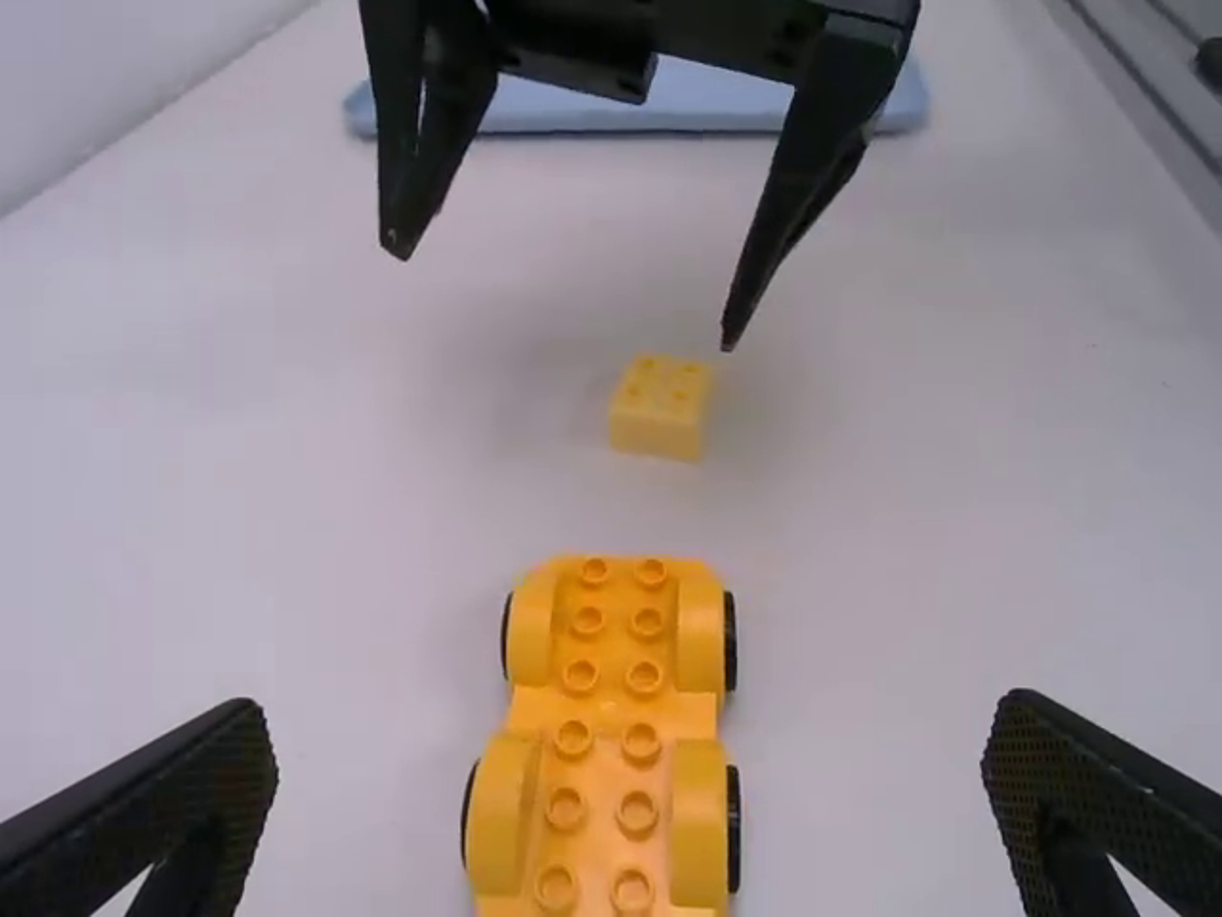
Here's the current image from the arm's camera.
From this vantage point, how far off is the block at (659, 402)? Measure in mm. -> Depth: 261 millimeters.
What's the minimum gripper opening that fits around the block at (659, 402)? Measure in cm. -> That'd be about 3.4 centimeters.
